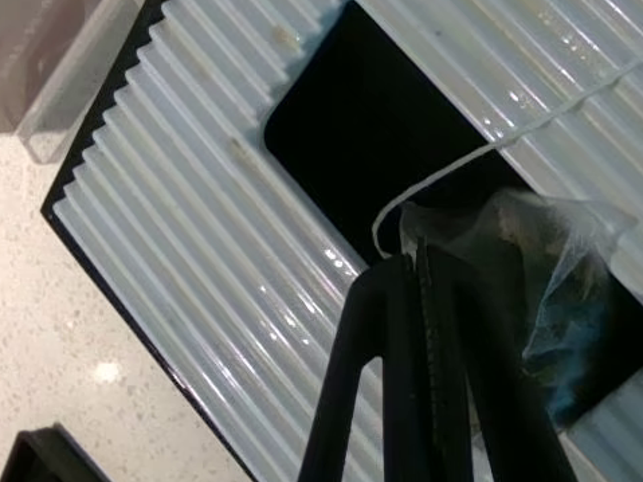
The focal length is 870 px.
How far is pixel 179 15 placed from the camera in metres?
0.15

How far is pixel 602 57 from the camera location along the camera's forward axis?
0.11 metres

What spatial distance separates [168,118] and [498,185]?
6.4cm

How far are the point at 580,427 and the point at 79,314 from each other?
336 mm

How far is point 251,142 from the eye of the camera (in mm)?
149

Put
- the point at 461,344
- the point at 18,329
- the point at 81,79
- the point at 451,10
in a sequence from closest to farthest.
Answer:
the point at 461,344
the point at 451,10
the point at 81,79
the point at 18,329

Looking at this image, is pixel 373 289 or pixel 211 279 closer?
pixel 373 289

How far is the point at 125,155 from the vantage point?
16.8 centimetres

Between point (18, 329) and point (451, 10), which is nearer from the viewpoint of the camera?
point (451, 10)

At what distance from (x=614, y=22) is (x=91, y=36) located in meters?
0.29

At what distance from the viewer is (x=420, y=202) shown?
135mm

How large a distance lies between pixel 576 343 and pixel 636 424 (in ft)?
0.05

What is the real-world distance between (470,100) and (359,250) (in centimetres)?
3.2

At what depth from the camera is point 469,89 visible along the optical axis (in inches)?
4.92

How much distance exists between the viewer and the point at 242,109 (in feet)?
0.49

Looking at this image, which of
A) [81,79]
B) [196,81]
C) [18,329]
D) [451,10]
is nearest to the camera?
[451,10]

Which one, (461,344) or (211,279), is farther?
(211,279)

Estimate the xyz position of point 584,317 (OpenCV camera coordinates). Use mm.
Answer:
(37, 11, 119)

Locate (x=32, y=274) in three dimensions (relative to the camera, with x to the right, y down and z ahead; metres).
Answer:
(-0.144, 0.017, 0.434)

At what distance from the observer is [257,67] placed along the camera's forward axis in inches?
5.73

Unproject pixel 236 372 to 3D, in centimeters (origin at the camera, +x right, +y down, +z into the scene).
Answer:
(-1.6, 2.5, 16.0)

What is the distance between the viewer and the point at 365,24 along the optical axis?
13.5 cm

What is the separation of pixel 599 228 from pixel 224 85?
68 mm
